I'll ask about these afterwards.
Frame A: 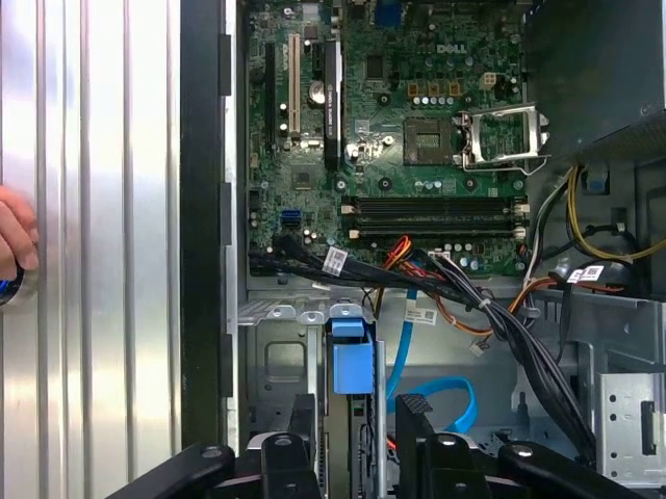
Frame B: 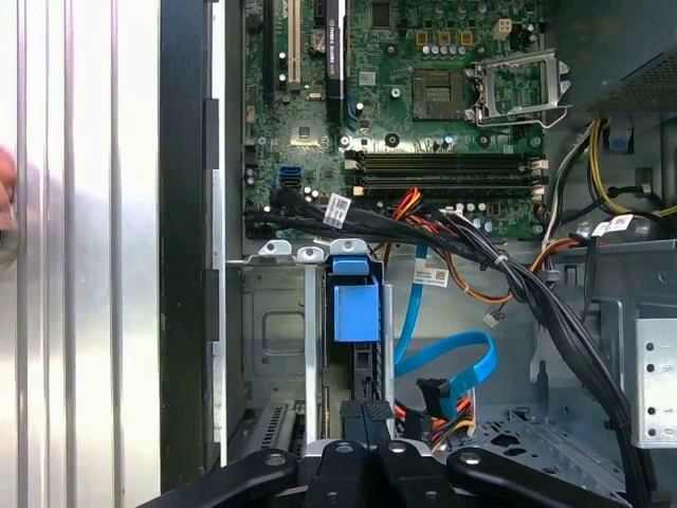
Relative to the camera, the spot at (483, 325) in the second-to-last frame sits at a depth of 37 cm.
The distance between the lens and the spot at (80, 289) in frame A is 37 cm.
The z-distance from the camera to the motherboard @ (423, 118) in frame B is 34 cm.
